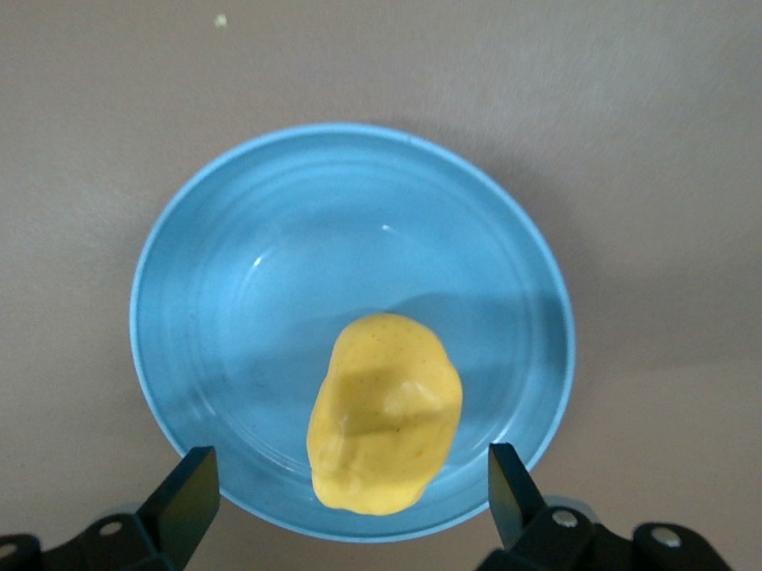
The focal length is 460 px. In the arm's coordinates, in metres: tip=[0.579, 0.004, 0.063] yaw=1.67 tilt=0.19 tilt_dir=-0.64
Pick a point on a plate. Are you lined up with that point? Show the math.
Plate: pixel (318, 226)
Going straight down, the gripper lands at: (363, 421)
Error right in the image ≈ -0.026 m
Error up in the image ≈ 0.073 m
Image right, in the arm's axes = (cos(yaw), sin(yaw)) = (cos(1.67), sin(1.67)) = (-0.099, 0.995)
Image up, in the arm's axes = (-sin(yaw), cos(yaw)) = (-0.995, -0.099)
Move = error right × image right + error up × image up = -0.026 × (-0.099, 0.995) + 0.073 × (-0.995, -0.099) = (-0.070, -0.033) m
Goal = tip + move = (0.579, 0.004) + (-0.070, -0.033) = (0.509, -0.029) m
Length of the move = √((-0.070)² + (-0.033)²) = 0.077 m
Lined up (within 0.02 m)? 0.077 ≥ 0.02, so no
